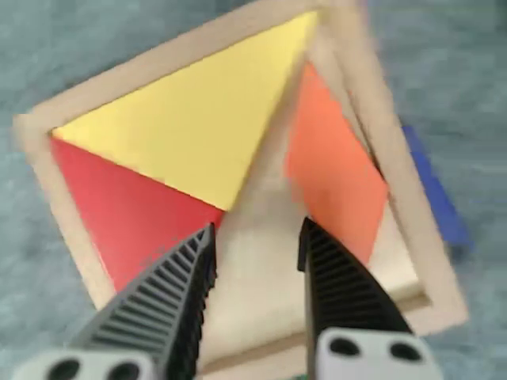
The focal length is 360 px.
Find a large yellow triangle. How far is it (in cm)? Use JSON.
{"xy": [188, 130], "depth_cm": 12.4}
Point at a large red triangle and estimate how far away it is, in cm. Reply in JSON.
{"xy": [135, 217], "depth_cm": 13.3}
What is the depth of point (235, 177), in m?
0.13
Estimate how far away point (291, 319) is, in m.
0.14
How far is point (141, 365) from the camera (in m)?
0.07
